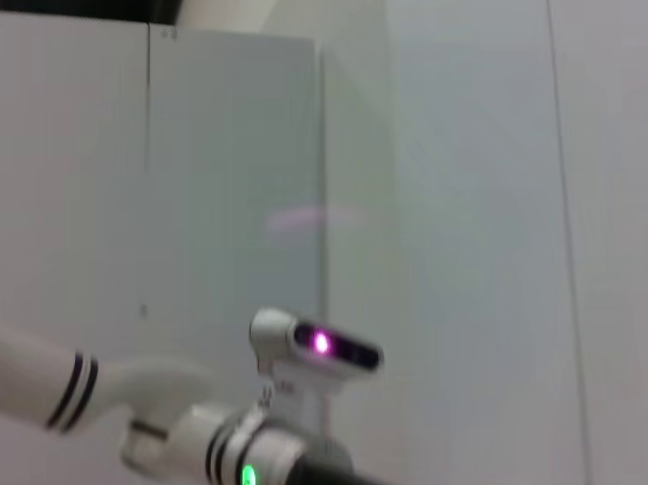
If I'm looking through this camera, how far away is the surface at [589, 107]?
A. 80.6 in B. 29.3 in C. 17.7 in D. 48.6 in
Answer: B
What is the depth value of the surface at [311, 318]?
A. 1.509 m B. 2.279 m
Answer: A
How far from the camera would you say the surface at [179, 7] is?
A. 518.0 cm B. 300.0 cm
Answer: B
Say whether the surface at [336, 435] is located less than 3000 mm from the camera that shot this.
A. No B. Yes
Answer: B
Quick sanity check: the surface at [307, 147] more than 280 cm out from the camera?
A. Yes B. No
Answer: B
